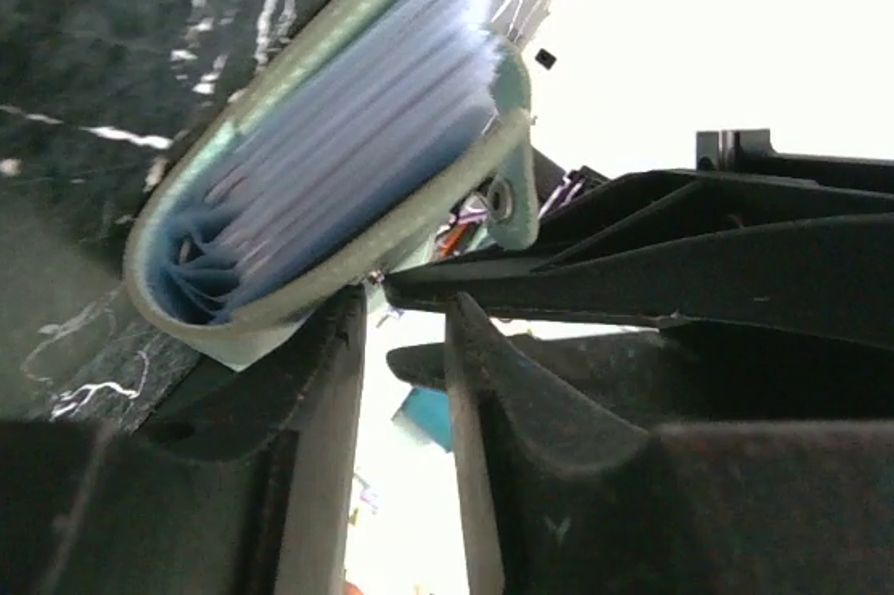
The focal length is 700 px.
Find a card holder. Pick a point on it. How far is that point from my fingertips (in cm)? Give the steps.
Where the fingertips would meet: at (399, 298), depth ≈ 14.9 cm
Card holder: at (288, 209), depth ≈ 10.6 cm
Ahead = object depth - fingertip depth = 10.6 - 14.9 = -4.3 cm
Right of the fingertips ≈ -1.6 cm
Down from the fingertips ≈ -1.9 cm
Distance = √(ahead² + right² + down²) = √((-4.3)² + (-1.6)² + (-1.9)²) = 5.0 cm
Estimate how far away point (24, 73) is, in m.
0.061
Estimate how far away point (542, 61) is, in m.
0.366
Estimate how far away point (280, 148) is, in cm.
10.6
